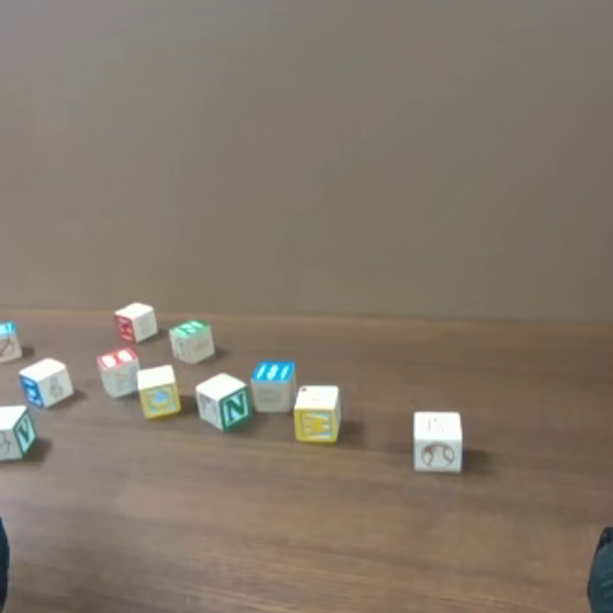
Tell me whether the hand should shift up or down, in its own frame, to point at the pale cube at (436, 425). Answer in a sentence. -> For pointing at the pale cube at (436, 425), the required vertical shift in gripper coordinates is down.
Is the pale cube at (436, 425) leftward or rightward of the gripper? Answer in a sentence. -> With the gripper as reference, the pale cube at (436, 425) sits to the right.
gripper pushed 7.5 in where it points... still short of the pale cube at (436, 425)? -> yes
